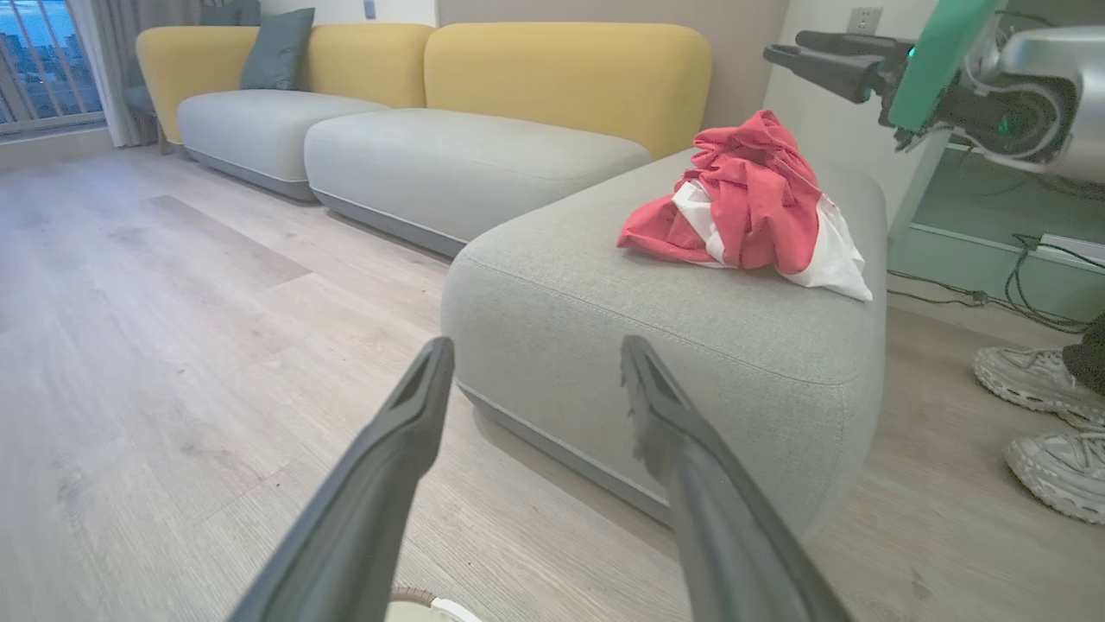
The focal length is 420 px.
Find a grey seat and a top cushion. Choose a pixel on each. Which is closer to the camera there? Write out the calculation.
Grey seat: at (603, 311), depth ≈ 50.7 cm
Top cushion: at (565, 259), depth ≈ 57.2 cm
Comparison: 50.7 < 57.2
Answer: grey seat
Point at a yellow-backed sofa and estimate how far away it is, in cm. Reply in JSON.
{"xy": [561, 79], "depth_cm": 147.6}
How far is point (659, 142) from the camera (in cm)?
136.3
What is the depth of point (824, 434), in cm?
41.0
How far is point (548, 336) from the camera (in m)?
0.55
